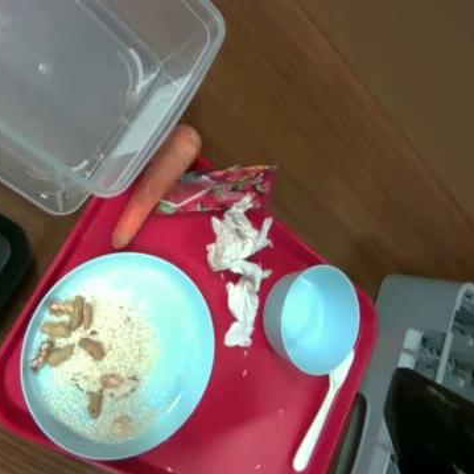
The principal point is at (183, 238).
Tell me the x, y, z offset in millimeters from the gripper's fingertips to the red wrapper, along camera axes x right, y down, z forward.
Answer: 29, -83, 341
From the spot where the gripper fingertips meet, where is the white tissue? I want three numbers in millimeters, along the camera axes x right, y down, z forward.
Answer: 63, -33, 354
